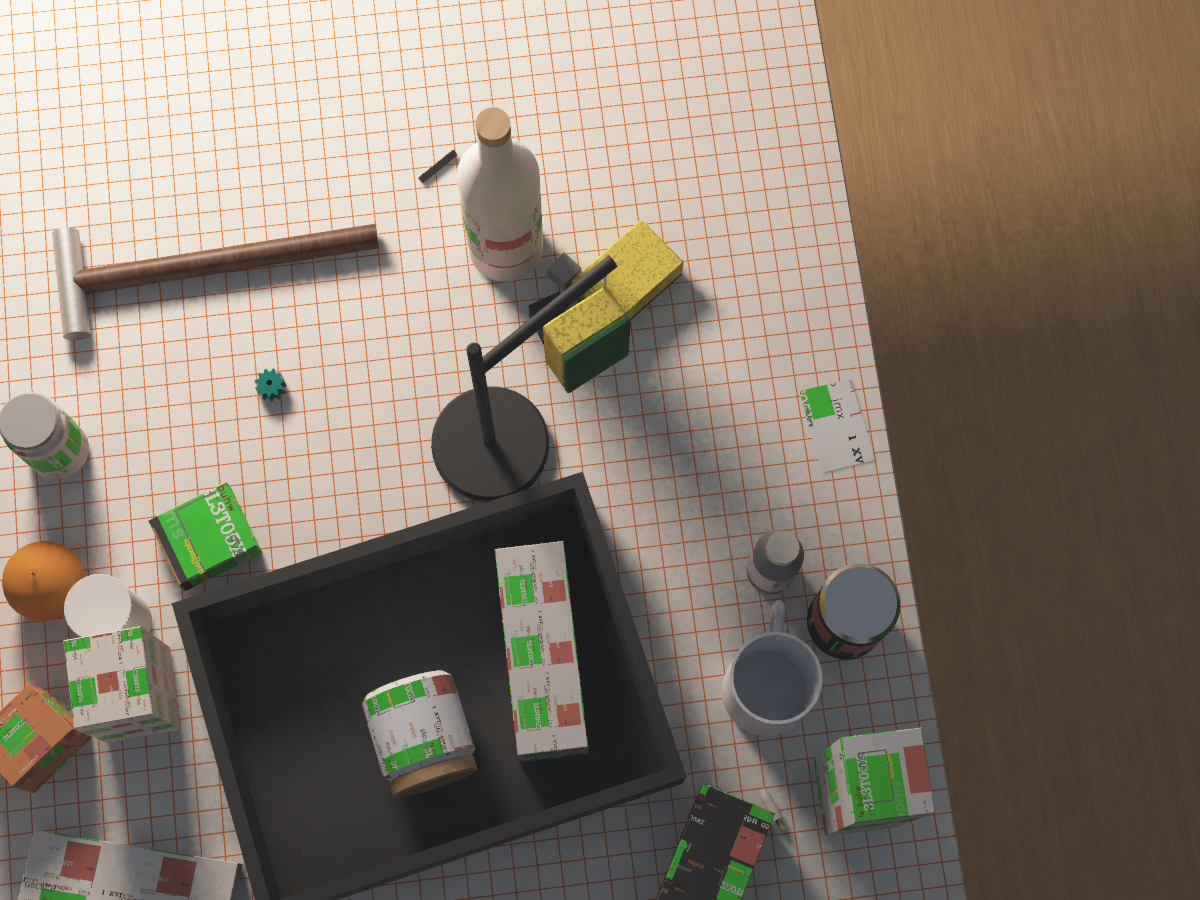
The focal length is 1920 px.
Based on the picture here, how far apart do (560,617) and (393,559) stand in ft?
0.594

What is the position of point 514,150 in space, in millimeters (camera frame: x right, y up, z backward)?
(-76, 268, -1721)

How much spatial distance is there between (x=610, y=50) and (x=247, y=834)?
2.863ft

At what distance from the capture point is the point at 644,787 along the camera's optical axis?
1741 millimetres

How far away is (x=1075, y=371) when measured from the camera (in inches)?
103.58

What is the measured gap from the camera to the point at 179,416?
74.79 inches

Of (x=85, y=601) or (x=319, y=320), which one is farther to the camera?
(x=319, y=320)

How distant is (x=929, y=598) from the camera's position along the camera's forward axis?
2.551m

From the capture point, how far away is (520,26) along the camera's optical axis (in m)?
2.008

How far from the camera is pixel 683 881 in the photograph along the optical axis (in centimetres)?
173.0

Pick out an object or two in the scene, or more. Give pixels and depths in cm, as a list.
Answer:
- bottle [775,562]: 175.8 cm

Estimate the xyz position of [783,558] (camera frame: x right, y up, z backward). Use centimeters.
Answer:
(16.7, -9.9, -175.4)

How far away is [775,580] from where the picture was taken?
179.2 cm

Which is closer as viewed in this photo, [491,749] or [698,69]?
[491,749]

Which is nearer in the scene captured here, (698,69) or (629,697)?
(629,697)

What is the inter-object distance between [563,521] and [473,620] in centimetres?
13.0

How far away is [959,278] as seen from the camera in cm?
266.2

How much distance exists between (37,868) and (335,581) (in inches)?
14.85
